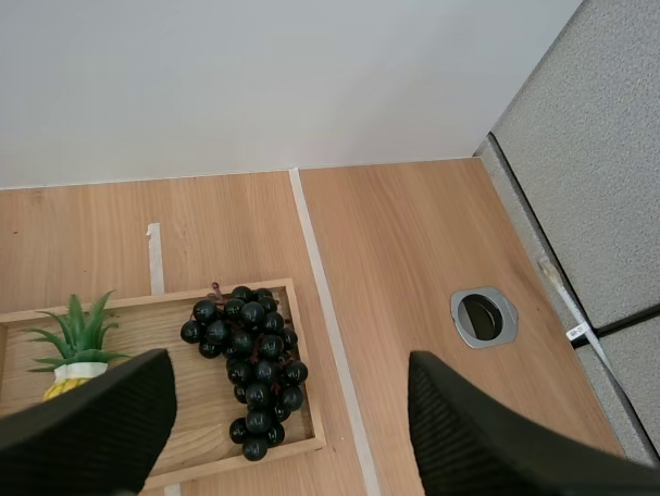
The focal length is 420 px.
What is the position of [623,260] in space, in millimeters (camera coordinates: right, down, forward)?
(288, 12, 403)

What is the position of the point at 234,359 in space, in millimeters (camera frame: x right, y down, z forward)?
(-82, 96, 363)

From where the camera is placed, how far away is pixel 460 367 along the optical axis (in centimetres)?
43.7

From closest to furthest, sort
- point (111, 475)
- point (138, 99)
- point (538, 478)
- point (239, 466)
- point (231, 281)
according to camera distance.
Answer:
point (538, 478), point (111, 475), point (239, 466), point (138, 99), point (231, 281)

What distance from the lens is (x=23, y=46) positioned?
317 millimetres

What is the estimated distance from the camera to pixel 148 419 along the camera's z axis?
10.1cm

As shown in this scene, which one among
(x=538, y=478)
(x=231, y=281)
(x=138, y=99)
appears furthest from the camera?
(x=231, y=281)

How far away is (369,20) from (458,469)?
0.371 m

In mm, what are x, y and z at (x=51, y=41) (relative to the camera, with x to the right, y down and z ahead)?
(-208, -154, 318)

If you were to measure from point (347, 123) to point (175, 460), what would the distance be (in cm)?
36.9

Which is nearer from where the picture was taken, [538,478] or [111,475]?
[538,478]

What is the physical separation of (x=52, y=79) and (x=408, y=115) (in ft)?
1.129

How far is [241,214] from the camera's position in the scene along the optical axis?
1.565 feet

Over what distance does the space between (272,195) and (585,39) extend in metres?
0.359

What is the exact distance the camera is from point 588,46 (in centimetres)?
40.1

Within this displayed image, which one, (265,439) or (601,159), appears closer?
(265,439)

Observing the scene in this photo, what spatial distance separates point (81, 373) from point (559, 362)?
468 millimetres

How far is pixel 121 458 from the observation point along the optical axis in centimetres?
9.0

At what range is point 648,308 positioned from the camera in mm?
387

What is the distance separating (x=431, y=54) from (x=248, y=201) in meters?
0.248

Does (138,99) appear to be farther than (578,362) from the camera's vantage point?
No

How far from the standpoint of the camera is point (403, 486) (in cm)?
37.2

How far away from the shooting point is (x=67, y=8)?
300mm
